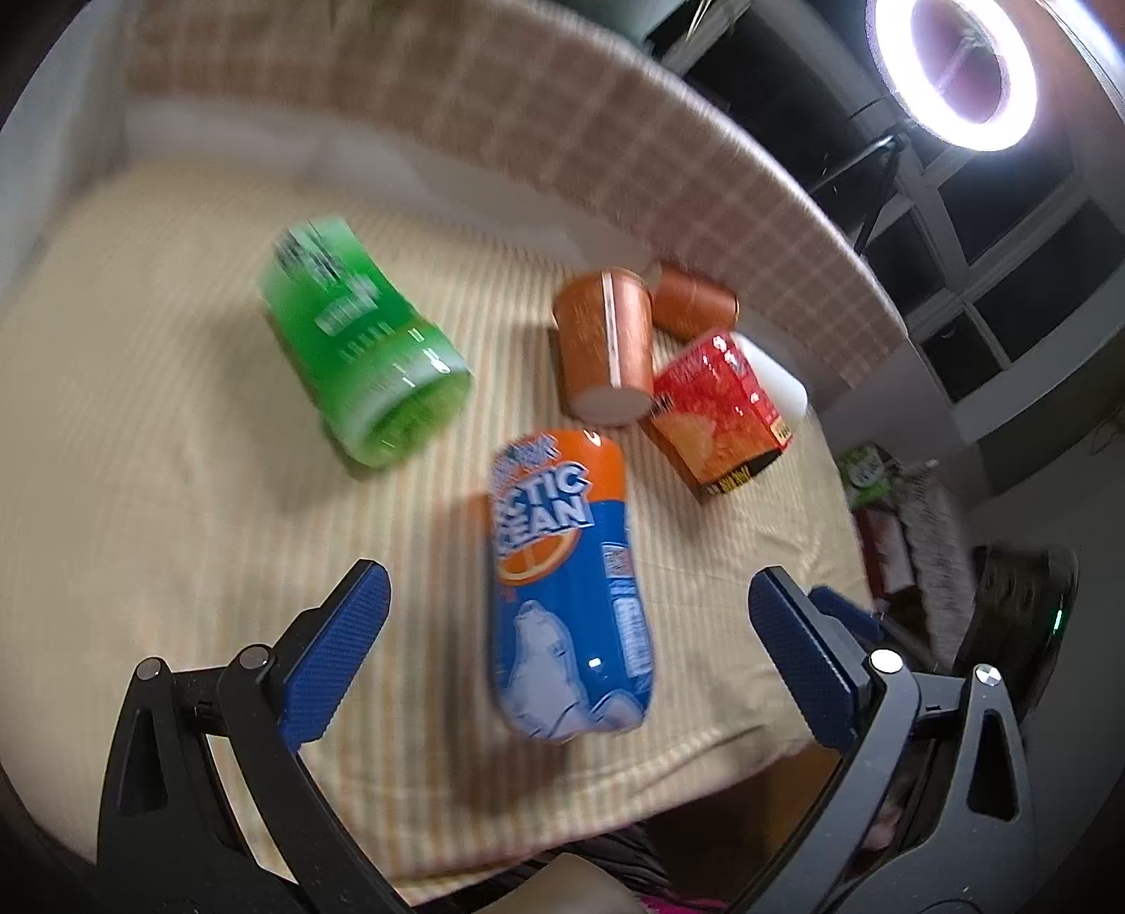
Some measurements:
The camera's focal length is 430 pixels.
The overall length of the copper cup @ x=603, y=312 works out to 10.2 cm.
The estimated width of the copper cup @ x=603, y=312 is 5.8 cm.
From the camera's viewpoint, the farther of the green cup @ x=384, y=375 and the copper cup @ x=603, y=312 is the copper cup.
